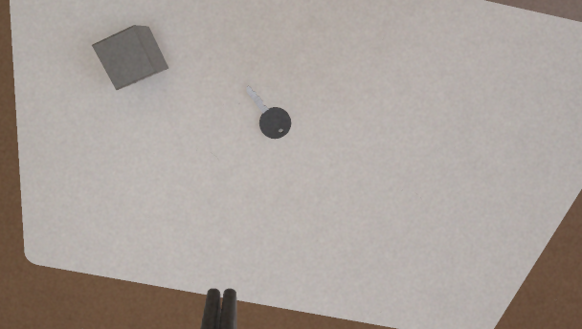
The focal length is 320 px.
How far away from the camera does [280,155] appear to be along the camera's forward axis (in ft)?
0.94

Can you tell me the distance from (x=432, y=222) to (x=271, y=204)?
0.15 m

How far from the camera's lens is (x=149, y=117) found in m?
0.26

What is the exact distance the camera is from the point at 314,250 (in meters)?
0.33

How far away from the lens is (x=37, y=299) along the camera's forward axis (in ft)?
1.06

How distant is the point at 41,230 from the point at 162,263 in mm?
123

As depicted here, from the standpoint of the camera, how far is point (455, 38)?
26.4cm

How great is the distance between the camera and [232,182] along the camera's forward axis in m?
0.29

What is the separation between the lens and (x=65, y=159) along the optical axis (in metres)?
0.27

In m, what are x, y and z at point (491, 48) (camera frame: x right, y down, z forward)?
(0.153, -0.091, 0.269)

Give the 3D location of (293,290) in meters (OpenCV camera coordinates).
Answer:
(0.000, 0.132, 0.344)

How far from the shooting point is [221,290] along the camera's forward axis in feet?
1.10

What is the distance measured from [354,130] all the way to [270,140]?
2.85 inches

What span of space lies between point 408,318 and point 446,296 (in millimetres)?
47
